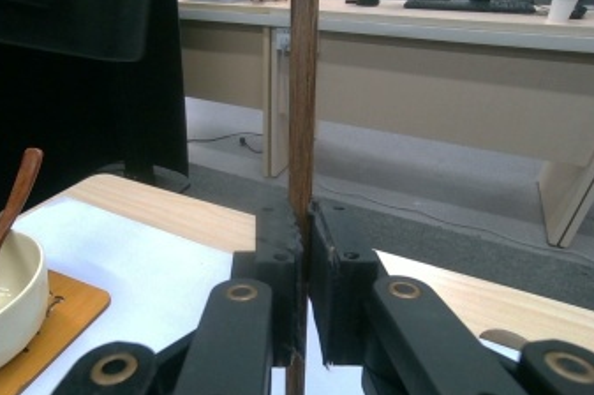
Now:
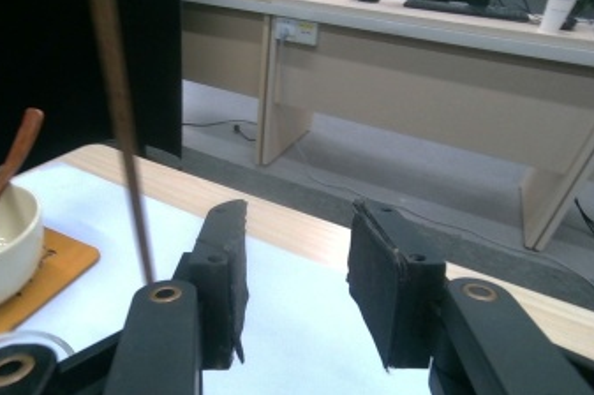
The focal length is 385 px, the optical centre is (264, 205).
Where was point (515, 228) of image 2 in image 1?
[537, 225]
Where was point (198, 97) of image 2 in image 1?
[202, 113]
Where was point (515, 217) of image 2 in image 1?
[536, 214]
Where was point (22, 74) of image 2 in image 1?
[26, 105]
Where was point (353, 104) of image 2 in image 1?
[359, 110]
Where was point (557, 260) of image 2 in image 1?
[585, 255]
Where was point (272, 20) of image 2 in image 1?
[272, 31]
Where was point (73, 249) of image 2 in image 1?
[81, 293]
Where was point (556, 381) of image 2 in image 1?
on the gripper
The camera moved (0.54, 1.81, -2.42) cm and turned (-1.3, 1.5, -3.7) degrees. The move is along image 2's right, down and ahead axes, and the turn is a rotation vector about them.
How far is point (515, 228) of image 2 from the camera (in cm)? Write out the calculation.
Same point in image 1: (537, 225)
Lens distortion: small
Corrected for the turn = (537, 225) rotated by (1.3, -1.5, 3.7) degrees = (520, 233)
Parallax in x = 520 - 515 = 5 px, too small to triangulate
Depth: about 162.5 cm
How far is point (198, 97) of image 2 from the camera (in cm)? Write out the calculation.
Same point in image 1: (202, 113)
Lens distortion: small
Corrected for the turn = (202, 113) rotated by (1.3, -1.5, 3.7) degrees = (198, 99)
Parallax in y = 99 - 97 = 2 px, too small to triangulate
Depth: about 265.9 cm
